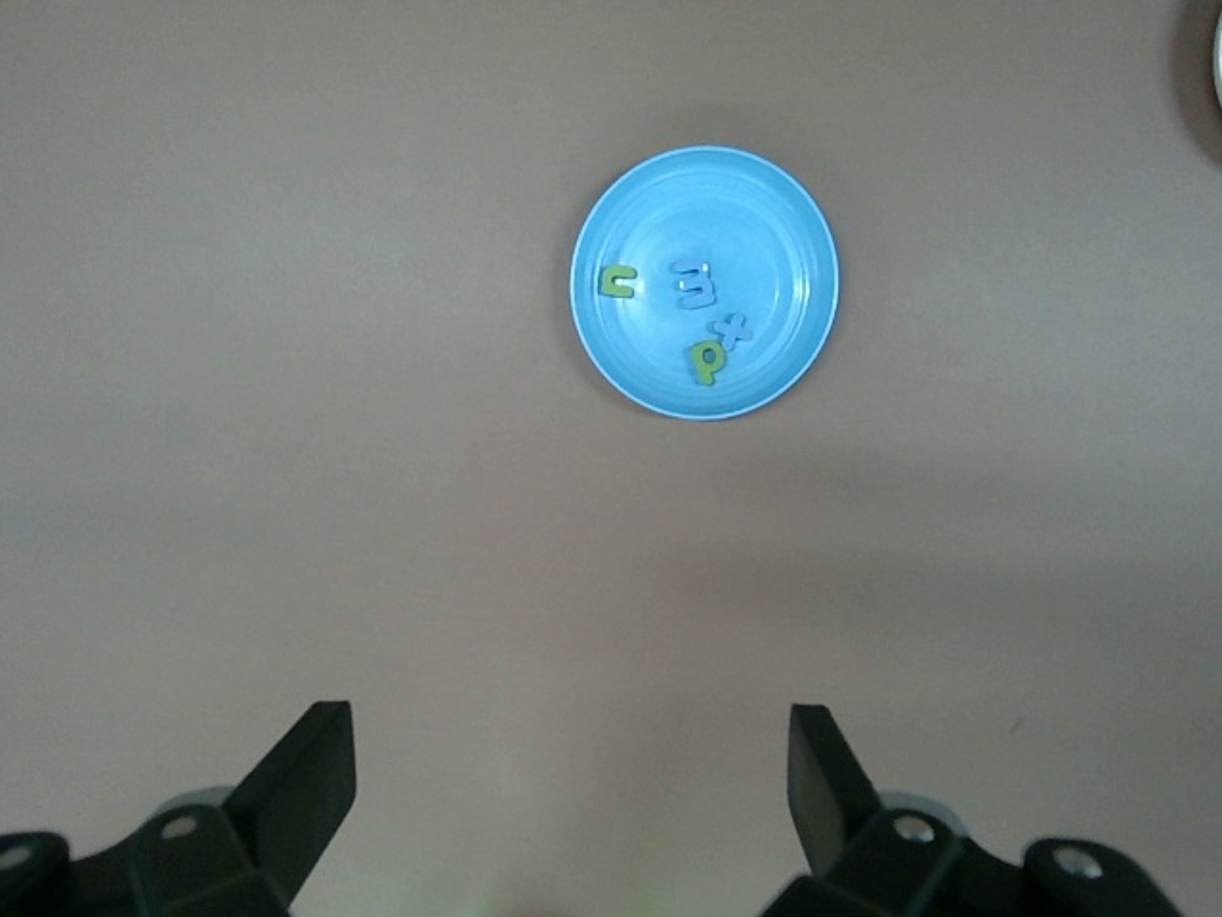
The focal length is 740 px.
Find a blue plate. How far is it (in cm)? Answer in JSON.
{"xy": [707, 272], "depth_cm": 56.7}
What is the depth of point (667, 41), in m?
0.547
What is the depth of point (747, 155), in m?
0.533
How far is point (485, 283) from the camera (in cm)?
57.9
